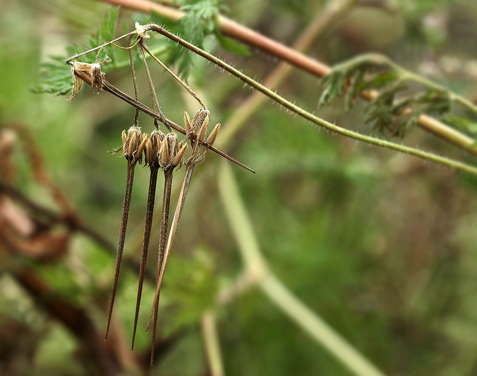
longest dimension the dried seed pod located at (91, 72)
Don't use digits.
One centimetre

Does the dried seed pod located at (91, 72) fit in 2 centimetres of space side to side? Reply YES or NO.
YES

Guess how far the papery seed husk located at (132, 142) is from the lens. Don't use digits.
Thirteen centimetres

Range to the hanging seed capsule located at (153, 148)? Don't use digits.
Thirteen centimetres

